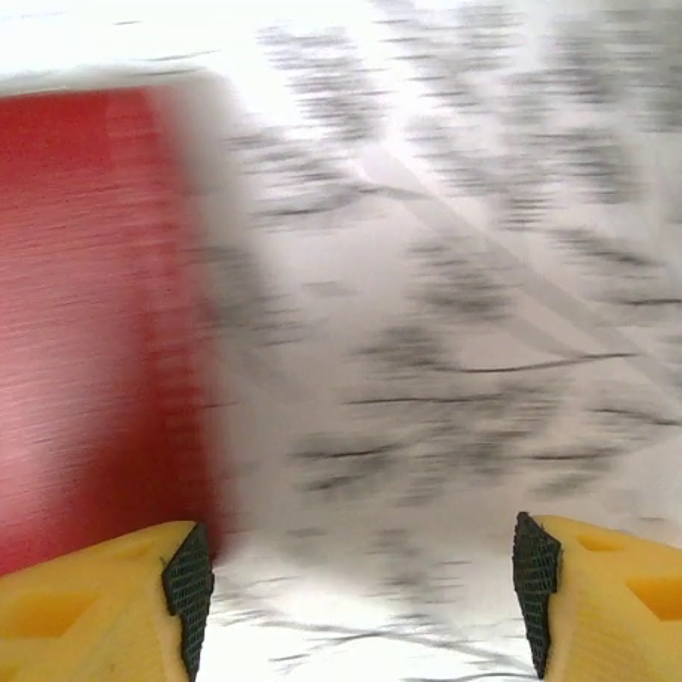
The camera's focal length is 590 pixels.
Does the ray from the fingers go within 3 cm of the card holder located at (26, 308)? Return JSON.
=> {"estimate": false}
